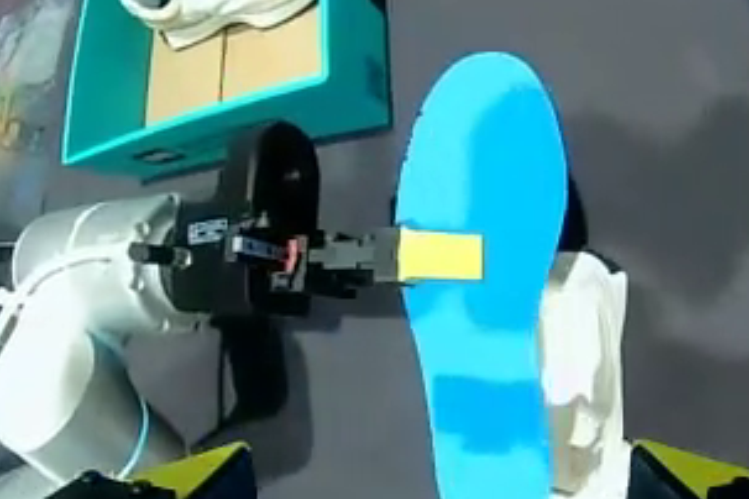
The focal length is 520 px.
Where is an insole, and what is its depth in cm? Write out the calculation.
Position in the image: (488, 159)
Opposite edges: (403, 294), (539, 302)
Size in pixels = √((539 - 403)² + (302 - 294)²) = 136 px
True size ≈ 6.8 cm
Depth = focal length × true size / size in pixels = 520 × 6.8 / 136 = 26.0 cm
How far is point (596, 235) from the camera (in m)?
0.465
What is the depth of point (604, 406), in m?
0.378
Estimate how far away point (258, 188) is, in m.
0.267
